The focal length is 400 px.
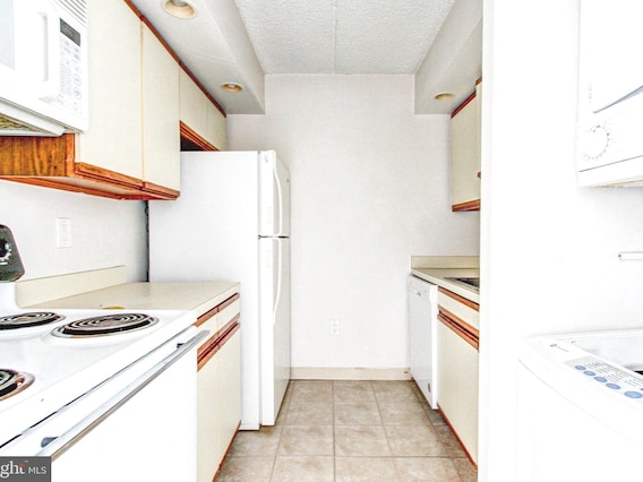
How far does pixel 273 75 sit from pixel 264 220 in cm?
150

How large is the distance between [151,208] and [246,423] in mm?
1375

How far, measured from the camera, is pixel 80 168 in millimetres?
1298

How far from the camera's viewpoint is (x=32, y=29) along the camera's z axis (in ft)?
3.33

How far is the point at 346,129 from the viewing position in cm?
321

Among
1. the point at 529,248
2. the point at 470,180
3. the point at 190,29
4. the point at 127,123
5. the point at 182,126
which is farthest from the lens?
the point at 470,180

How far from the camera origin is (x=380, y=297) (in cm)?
323

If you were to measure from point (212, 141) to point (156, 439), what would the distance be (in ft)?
6.96

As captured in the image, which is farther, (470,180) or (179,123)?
(470,180)

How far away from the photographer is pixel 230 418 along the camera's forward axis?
205 cm

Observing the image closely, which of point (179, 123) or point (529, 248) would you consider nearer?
point (529, 248)

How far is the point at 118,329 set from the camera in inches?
43.8

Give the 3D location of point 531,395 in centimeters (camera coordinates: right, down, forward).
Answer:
(55, 40, 102)

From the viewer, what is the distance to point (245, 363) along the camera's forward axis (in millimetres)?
2343

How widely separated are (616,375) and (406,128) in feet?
8.73

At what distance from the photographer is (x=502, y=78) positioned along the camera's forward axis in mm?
1158

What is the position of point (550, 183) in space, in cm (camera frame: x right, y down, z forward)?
(68, -17, 115)

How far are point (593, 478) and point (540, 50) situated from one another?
1.10 m

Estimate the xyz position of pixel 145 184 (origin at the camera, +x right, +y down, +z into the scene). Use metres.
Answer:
(-0.76, -0.24, 1.75)

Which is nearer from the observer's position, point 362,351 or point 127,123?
point 127,123

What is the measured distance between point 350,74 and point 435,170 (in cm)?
103

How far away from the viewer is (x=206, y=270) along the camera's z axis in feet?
7.60

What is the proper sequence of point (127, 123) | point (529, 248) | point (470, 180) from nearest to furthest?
point (529, 248) → point (127, 123) → point (470, 180)
